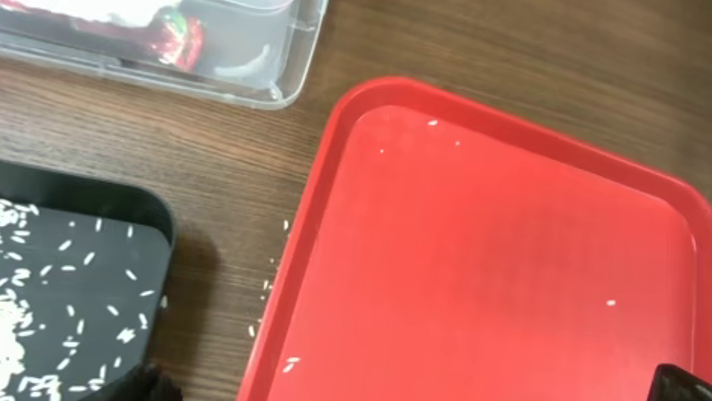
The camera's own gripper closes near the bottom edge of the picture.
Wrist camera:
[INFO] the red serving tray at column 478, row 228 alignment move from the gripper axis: Right by 0.04 m; down by 0.08 m
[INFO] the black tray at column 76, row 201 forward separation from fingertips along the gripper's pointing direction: 0.16 m
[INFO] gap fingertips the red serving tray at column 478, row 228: 0.23 m
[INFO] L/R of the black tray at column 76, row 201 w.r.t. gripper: Left
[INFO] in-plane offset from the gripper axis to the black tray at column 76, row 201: Left by 0.17 m; down by 0.03 m
